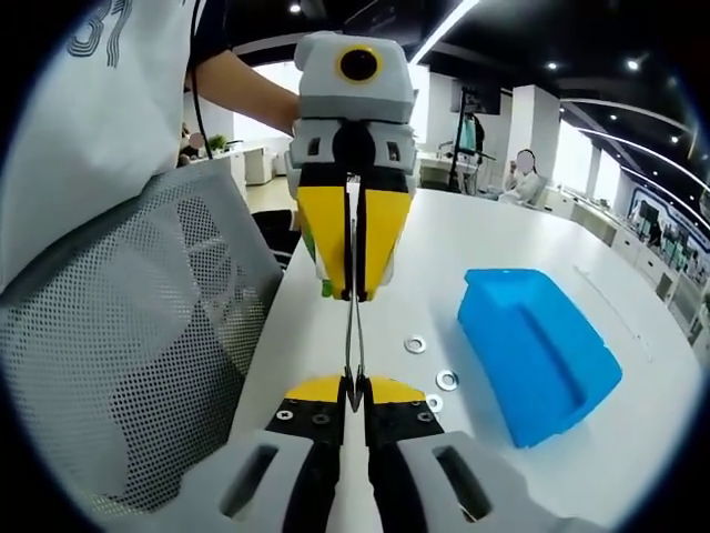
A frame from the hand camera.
How far do you reckon the white desk at (444, 300) is from the open blue plastic container at (545, 356)? Reply in plain English. As the crow flies, the white desk at (444, 300) to the open blue plastic container at (545, 356) is 13.5 centimetres.
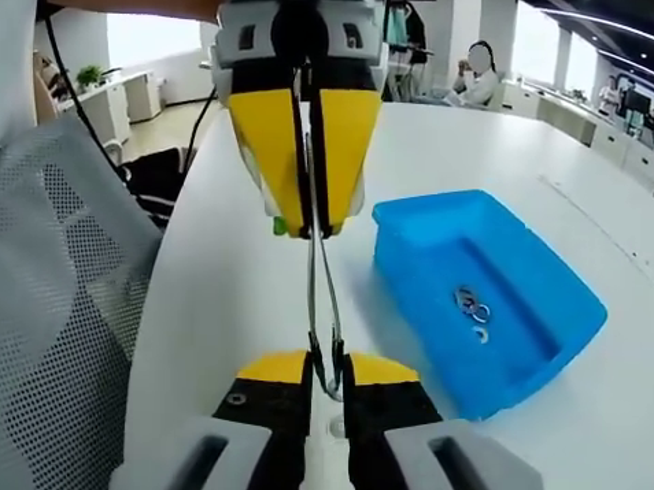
How far do you reckon the container at (431, 326) is from the spot at (575, 151)? Reply in plain English. As the crow flies, the container at (431, 326) to the spot at (575, 151) is 85.6 centimetres.
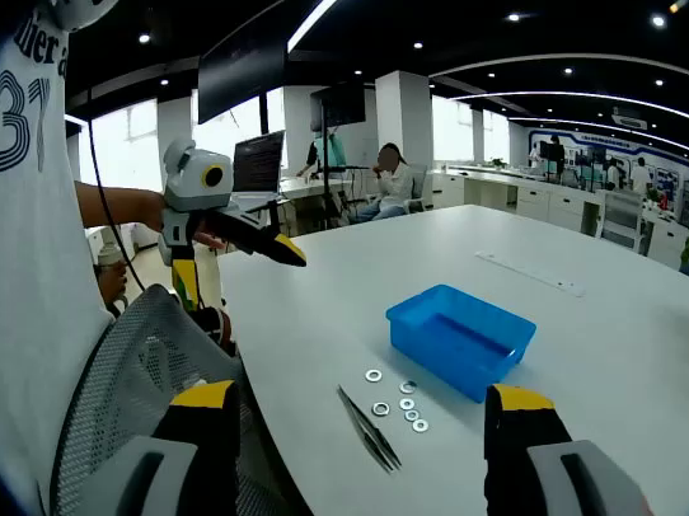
How far do you reckon the spot at (346, 477) is from the spot at (491, 156)? Reply in plain English. As the crow flies, the spot at (346, 477) to the spot at (491, 156) is 655.2 centimetres.
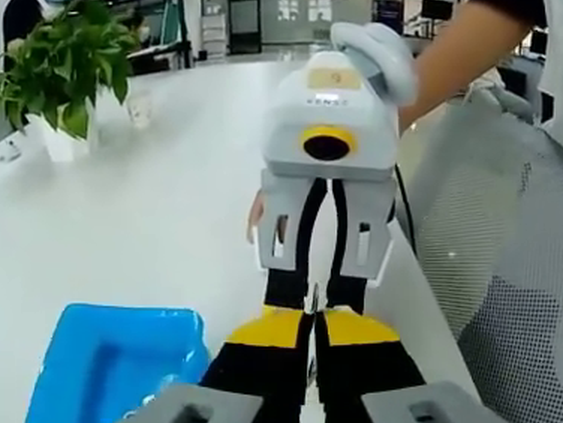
How far do you reckon the spot at (116, 200) is from the potted plant at (57, 77)? Reply in plain English. As the crow flies, the spot at (116, 200) to the potted plant at (57, 77) is 27.3 centimetres.
